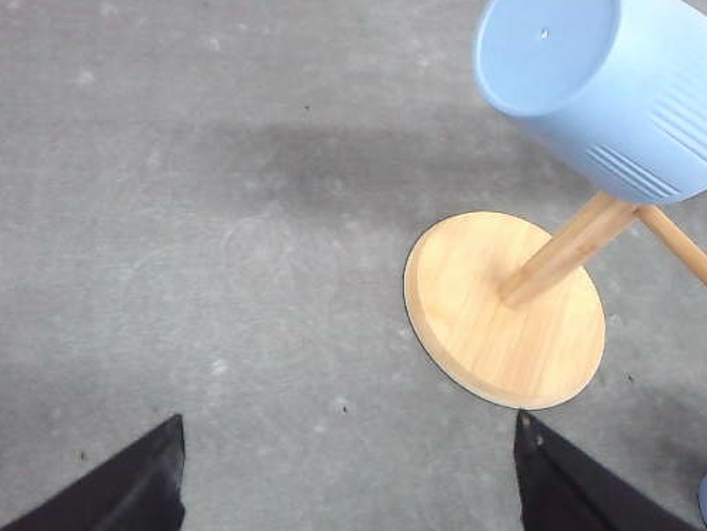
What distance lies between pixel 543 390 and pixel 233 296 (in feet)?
0.702

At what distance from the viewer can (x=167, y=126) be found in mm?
468

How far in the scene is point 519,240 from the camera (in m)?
0.495

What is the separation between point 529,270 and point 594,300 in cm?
8.6

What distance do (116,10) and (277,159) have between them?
0.581 feet

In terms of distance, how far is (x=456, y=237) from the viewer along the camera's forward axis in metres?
0.480

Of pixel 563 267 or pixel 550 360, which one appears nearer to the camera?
pixel 563 267

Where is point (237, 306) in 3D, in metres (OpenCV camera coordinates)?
(-0.074, 0.026, 0.412)

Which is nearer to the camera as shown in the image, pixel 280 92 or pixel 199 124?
pixel 199 124

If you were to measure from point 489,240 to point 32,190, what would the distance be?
315 millimetres

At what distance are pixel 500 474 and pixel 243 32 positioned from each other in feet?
1.299

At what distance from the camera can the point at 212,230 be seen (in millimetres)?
435

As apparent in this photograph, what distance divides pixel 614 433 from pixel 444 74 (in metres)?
0.335

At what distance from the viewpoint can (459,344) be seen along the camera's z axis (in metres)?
0.431

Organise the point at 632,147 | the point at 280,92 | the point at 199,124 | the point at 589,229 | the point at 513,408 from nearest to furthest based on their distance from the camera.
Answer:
the point at 632,147 < the point at 589,229 < the point at 513,408 < the point at 199,124 < the point at 280,92

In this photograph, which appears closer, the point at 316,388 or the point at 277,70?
the point at 316,388

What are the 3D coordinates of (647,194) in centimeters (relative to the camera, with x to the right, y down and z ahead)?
(12.3, -3.0, 27.5)

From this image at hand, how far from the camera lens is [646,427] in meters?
0.456

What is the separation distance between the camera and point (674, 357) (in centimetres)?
49.7

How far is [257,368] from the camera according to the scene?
1.296ft

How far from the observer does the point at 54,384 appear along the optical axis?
14.02 inches

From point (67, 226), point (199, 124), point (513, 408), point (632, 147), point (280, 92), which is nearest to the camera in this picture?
point (632, 147)

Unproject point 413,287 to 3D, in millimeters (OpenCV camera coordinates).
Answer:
(42, 15, 449)
